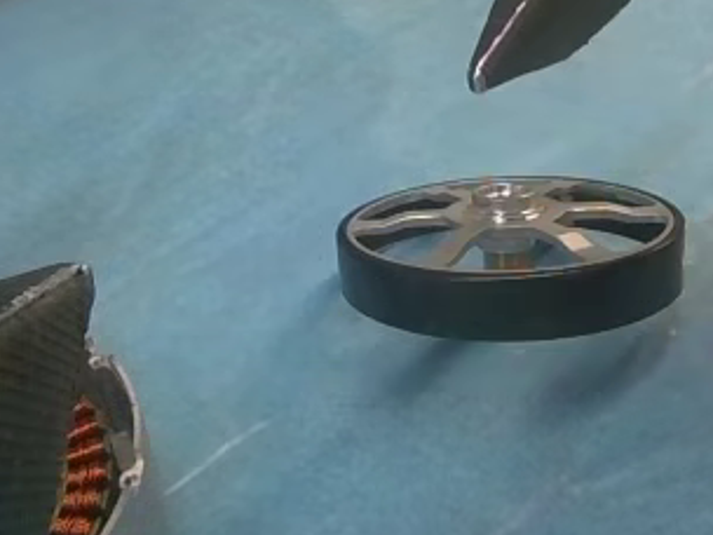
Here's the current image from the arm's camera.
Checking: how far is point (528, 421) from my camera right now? ~21.7 cm.
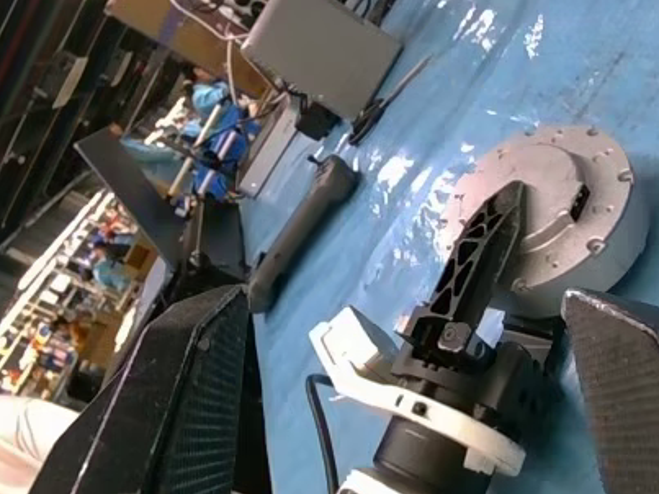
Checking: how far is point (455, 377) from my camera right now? ~25.4 cm.
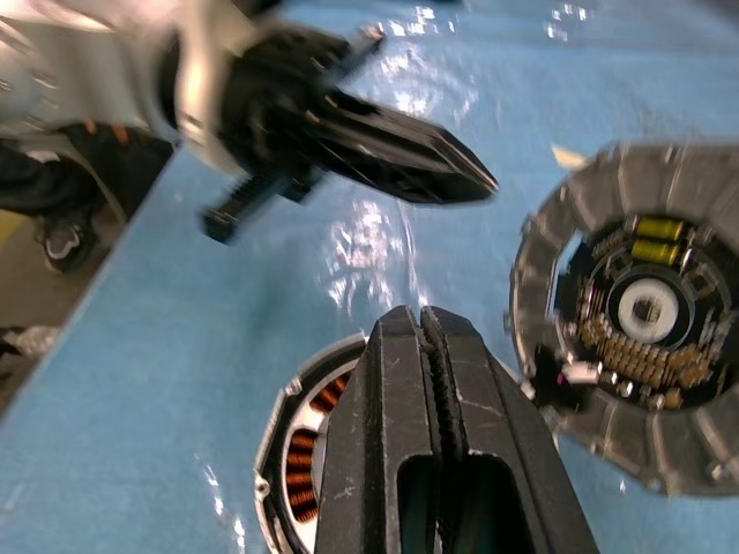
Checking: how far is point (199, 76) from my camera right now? ~15.6 cm.
